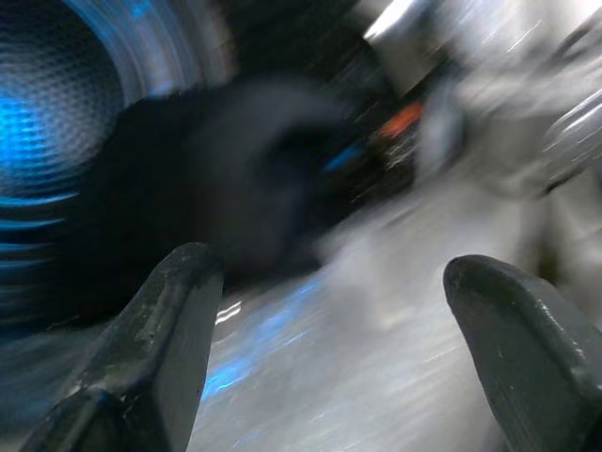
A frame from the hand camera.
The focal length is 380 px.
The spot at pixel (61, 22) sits 0.519 metres from the camera.
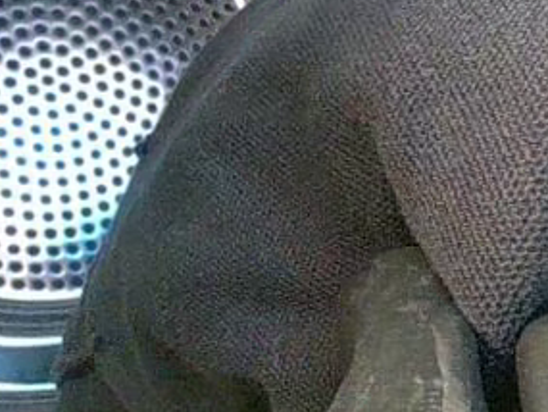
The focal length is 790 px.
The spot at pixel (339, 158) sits 0.103 metres from the camera.
